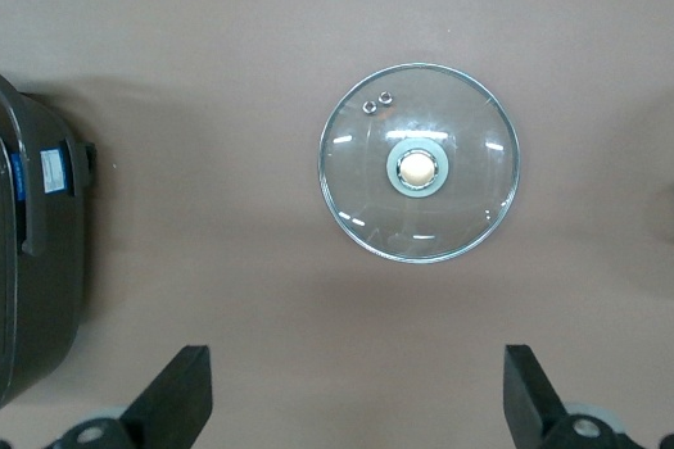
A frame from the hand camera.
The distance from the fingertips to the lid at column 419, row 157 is 41.5 cm.
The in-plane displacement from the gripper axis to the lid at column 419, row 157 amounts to 4.2 cm to the right and 3.9 cm up.
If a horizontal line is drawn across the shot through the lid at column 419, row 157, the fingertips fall below it.
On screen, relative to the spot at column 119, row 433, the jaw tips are higher.
